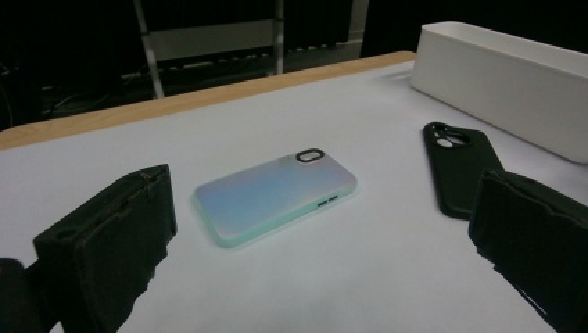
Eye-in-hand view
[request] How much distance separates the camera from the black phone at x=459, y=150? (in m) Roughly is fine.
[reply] Roughly 0.35 m.
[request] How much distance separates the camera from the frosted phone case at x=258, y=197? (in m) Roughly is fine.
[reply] Roughly 0.27 m.
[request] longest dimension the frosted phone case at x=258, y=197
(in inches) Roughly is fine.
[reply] 6 in, roughly.
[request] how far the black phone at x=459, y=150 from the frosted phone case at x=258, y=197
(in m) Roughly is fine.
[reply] It comes to 0.24 m.
